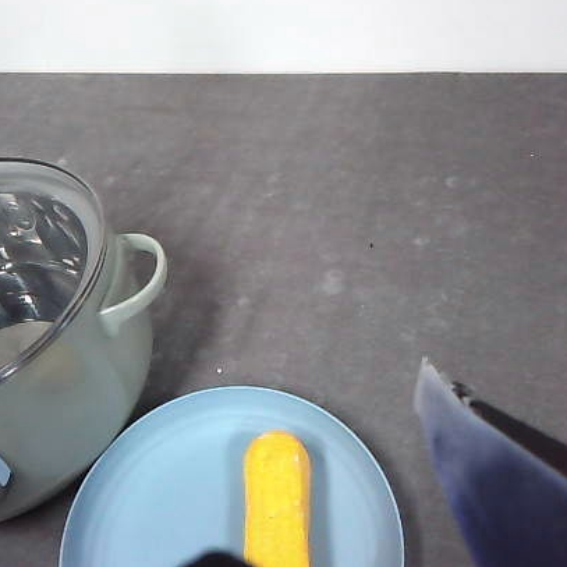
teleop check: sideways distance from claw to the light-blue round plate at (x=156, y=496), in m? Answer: 0.033 m left or so.
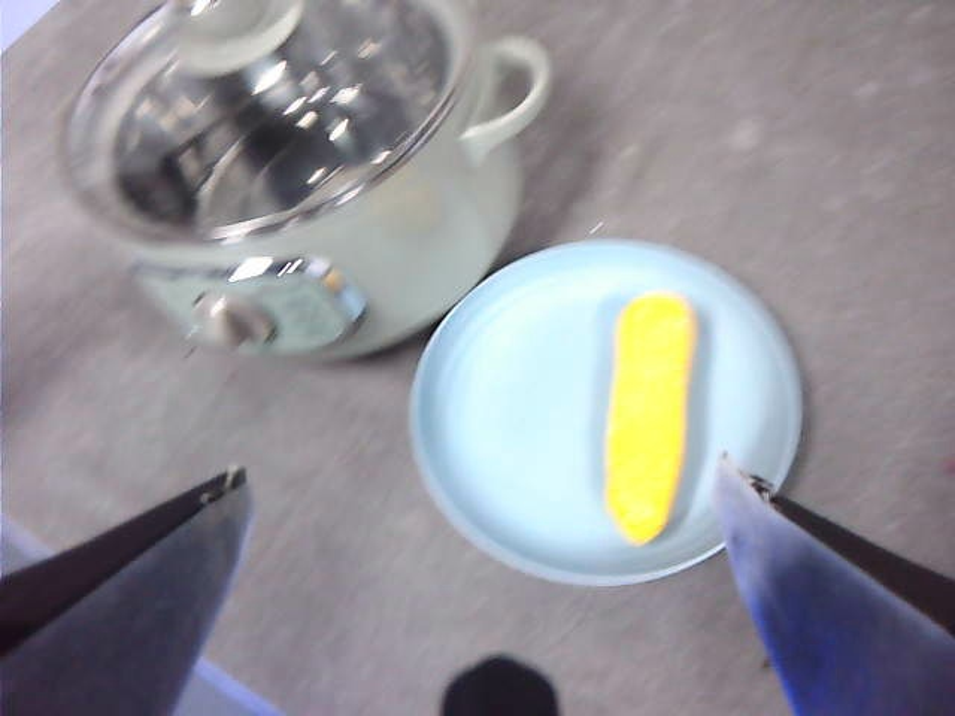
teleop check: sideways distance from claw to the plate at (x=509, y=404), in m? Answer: 0.012 m right or so.
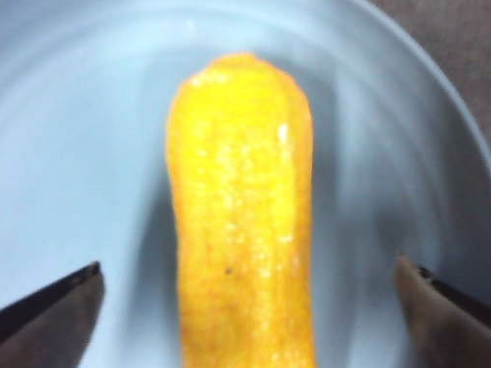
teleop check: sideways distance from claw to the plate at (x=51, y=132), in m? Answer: 0.070 m left or so.
